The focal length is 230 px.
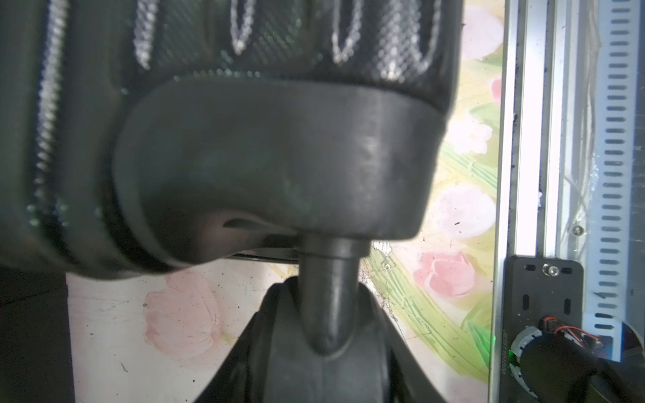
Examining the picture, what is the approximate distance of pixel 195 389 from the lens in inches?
11.28

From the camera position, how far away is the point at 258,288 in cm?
27.9

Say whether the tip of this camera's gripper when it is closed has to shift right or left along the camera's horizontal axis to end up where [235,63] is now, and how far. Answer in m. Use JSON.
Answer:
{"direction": "left", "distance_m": 0.019}

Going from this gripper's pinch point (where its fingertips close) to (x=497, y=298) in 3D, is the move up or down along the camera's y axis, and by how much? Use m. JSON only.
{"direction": "down", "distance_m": 0.058}

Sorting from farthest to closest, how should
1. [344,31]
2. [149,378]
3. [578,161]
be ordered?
[149,378], [578,161], [344,31]

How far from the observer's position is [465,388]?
26.2 centimetres

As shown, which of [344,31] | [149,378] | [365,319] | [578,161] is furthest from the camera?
[149,378]

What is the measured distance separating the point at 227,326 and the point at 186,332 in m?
0.056

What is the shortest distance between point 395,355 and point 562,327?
0.285 m

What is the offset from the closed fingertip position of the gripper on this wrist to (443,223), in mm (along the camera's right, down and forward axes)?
(145, -22, 169)

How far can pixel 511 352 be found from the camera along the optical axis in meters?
0.246

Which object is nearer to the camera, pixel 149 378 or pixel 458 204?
pixel 458 204

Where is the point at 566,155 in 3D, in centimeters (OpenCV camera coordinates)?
(27.5, -4.3, 25.1)

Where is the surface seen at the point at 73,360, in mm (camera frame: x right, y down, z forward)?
(-330, 205, 302)

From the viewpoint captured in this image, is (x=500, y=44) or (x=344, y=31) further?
(x=500, y=44)

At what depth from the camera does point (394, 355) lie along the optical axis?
0.069m

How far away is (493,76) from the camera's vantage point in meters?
0.260

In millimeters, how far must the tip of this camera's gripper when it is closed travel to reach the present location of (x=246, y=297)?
217

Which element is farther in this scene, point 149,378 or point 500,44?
point 149,378

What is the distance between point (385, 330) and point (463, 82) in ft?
0.957

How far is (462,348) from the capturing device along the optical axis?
0.262 m

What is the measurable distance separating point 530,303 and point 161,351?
44.3 centimetres

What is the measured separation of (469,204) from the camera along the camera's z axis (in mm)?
262

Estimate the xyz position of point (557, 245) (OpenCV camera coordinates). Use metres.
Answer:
(0.265, 0.051, 0.251)

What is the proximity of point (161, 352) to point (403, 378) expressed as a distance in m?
0.351

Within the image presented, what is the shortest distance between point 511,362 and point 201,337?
0.360 metres

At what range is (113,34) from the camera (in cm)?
5.2
